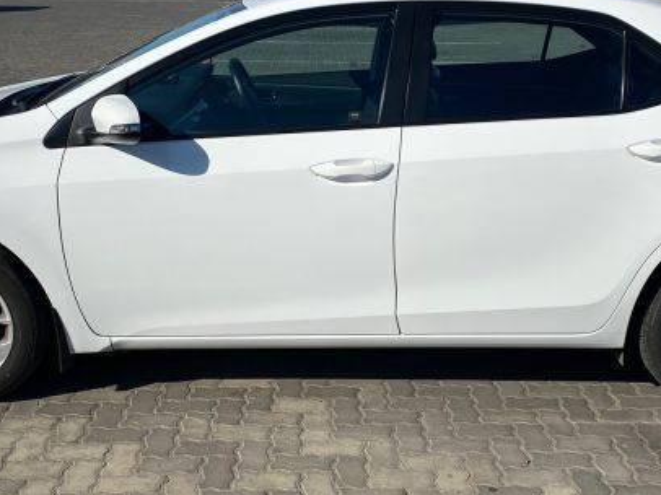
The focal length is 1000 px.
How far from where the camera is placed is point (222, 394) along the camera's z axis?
4099 millimetres

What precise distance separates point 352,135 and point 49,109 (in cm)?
114

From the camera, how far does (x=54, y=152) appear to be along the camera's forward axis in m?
3.66

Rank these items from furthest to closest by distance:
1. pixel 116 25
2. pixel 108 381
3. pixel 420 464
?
pixel 116 25 → pixel 108 381 → pixel 420 464

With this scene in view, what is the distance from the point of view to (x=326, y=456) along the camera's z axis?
3.59m

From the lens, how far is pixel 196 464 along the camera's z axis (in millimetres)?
3545

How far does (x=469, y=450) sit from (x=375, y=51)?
4.99ft

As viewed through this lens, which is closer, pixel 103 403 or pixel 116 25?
pixel 103 403

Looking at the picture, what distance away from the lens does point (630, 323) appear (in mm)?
3843

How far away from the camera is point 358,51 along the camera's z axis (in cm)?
381

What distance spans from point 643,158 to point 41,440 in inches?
96.0

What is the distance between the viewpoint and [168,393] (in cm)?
413

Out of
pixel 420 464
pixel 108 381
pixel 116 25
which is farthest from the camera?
pixel 116 25

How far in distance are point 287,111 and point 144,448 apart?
53.0 inches

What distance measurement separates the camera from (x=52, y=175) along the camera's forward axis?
364 centimetres

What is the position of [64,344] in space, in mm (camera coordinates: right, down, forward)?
(-1021, 372, 3866)

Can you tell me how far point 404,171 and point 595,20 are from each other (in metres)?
0.96

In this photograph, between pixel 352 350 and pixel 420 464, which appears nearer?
pixel 420 464

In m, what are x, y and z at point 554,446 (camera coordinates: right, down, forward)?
(0.83, 0.73, 3.65)

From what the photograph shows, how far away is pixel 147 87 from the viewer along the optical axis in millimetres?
3713

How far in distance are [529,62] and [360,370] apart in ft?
4.84

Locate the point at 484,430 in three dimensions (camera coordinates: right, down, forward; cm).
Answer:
(59, 70, 377)
